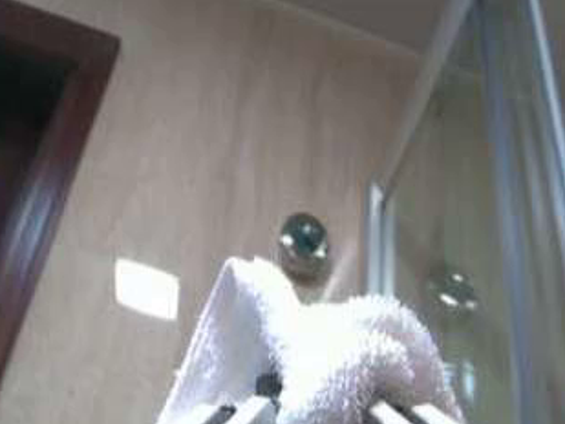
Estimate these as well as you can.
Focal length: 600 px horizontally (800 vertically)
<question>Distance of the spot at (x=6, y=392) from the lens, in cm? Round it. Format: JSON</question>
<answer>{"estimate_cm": 79}</answer>
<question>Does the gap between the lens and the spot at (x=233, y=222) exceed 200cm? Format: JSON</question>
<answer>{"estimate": false}</answer>
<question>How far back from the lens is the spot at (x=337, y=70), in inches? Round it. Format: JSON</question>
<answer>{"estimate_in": 49}</answer>
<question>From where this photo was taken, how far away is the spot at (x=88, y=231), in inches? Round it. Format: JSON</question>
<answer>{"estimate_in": 37}</answer>
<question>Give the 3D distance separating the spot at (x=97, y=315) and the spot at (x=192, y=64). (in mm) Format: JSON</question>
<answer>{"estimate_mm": 452}</answer>
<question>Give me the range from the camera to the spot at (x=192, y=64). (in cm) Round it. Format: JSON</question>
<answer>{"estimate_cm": 116}</answer>
